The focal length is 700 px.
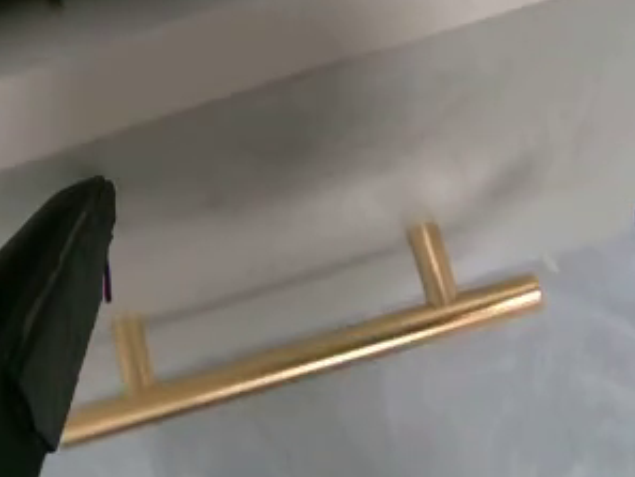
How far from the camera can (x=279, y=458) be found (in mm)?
672

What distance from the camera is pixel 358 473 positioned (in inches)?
25.67

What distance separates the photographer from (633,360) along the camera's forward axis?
0.625 meters

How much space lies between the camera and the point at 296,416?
67.7 centimetres

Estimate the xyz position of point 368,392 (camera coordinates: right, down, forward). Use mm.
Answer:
(49, 145, 666)

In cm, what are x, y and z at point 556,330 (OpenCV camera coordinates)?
(22.1, 8.4, 64.5)

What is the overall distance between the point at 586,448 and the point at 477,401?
0.328ft

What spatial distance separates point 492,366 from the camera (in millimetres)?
647

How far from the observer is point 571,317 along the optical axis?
645 mm

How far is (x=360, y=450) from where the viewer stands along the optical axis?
0.656 meters

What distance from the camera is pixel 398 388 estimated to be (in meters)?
0.661

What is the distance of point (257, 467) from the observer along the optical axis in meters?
0.675

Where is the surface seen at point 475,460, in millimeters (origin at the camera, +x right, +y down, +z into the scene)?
(142, 199, 629)
